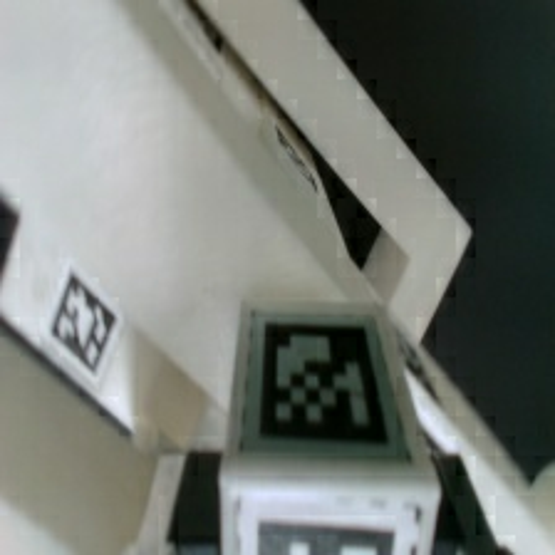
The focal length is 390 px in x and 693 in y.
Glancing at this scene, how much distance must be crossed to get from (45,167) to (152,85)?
2.3 centimetres

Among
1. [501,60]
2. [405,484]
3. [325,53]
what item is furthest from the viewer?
[501,60]

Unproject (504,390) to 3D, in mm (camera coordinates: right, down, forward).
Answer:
(125, 37, 221)

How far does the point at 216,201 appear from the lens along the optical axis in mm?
84

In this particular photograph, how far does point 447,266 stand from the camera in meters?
0.171

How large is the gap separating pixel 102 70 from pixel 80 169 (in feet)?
0.041

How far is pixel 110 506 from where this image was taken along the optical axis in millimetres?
115

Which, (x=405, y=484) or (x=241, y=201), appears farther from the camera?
(x=241, y=201)

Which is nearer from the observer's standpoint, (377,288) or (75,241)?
(75,241)

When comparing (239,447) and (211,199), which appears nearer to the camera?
(239,447)

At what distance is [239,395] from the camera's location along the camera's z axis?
2.70 inches

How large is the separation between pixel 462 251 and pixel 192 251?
12.9cm

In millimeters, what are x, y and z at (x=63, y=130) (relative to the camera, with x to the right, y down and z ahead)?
(-42, -16, 76)

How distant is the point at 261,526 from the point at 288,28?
0.110 m

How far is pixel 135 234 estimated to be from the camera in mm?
83

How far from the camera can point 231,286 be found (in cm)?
8.9

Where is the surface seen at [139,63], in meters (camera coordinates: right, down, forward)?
(-0.027, -0.023, 0.075)

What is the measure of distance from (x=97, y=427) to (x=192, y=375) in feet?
0.172

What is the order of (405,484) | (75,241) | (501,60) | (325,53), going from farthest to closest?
(501,60) > (325,53) > (75,241) > (405,484)

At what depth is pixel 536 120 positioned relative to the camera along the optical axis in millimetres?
188

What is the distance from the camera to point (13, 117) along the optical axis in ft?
0.244

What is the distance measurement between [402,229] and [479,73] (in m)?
0.060

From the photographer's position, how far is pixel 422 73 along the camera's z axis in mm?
178
